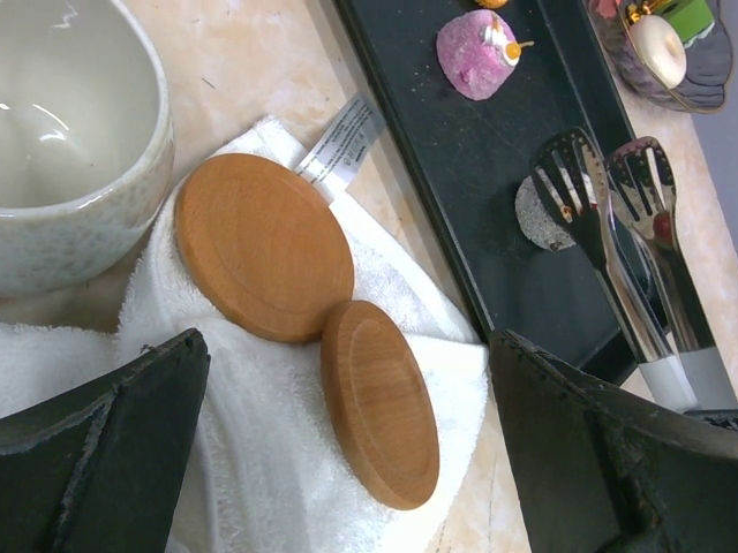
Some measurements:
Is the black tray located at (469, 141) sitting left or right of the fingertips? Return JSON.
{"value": "right"}
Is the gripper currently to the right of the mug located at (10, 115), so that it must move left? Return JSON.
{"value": true}
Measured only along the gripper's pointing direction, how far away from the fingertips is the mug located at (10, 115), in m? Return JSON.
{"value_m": 0.085}
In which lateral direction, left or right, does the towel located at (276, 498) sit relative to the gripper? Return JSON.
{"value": "left"}
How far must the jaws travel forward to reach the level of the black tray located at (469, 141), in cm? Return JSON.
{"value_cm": 20.2}
